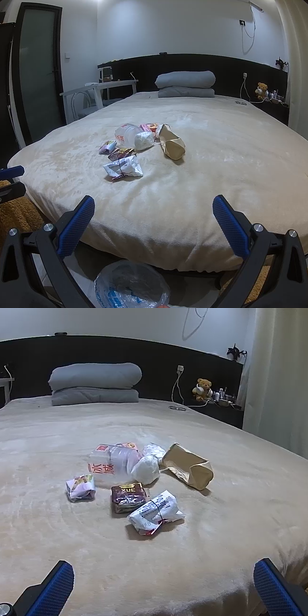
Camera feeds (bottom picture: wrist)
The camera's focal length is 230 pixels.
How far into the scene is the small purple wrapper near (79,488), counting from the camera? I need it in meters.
0.350

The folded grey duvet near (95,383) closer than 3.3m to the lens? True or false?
True.

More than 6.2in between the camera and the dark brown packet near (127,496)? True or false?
True.

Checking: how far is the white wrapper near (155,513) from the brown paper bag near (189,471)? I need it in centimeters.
13.9

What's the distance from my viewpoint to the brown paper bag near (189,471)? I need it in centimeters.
41.6

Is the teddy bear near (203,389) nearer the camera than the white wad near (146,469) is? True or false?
False.

